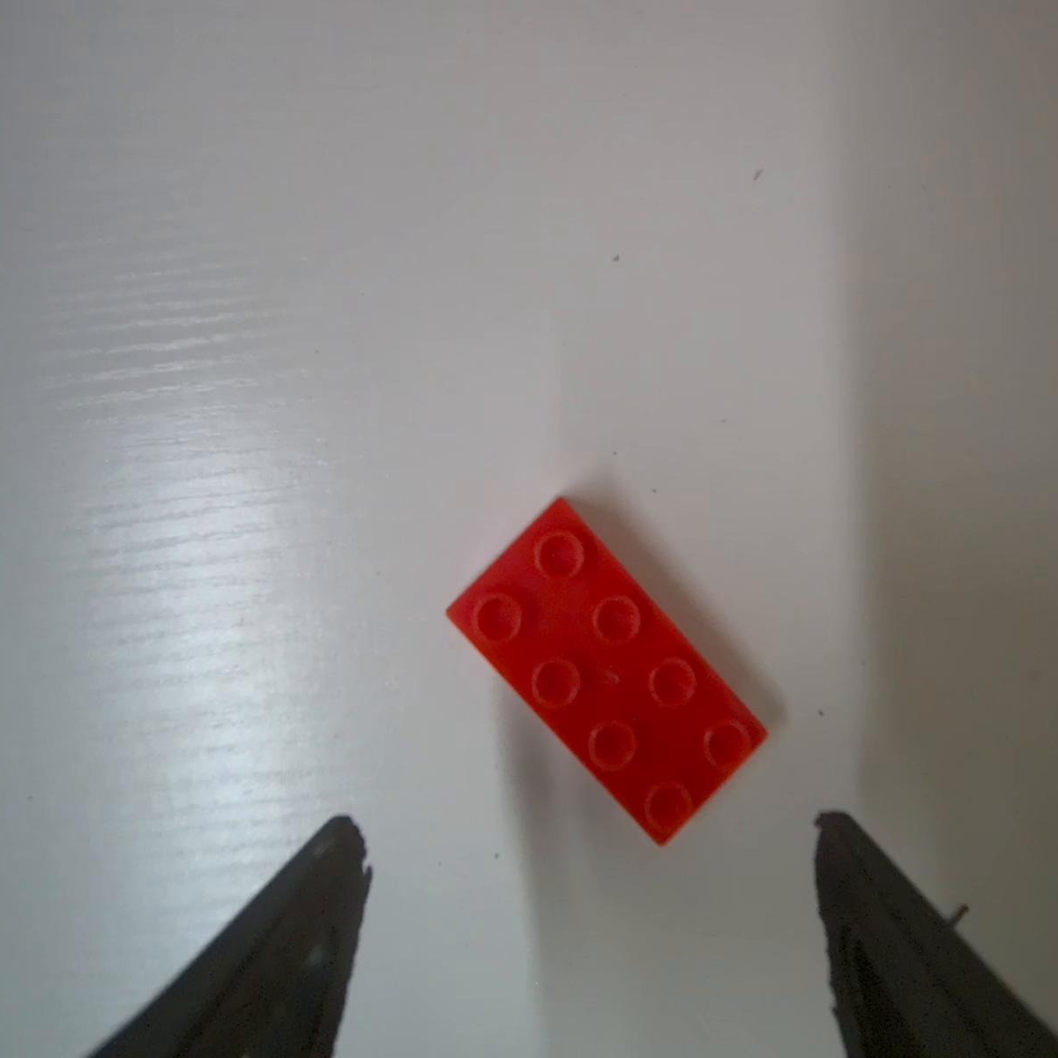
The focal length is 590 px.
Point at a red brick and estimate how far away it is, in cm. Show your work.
Location: (607, 668)
Edge pixels: (501, 552), (719, 791)
Size in pixels = √((719 − 501)² + (791 − 552)²) = 323 px
Actual size ≈ 6.3 cm
Distance = focal length × actual size / size in pixels = 590 × 6.3 / 323 = 11.5 cm
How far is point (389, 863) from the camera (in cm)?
13.5
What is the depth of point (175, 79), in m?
0.122
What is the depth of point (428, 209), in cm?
12.8
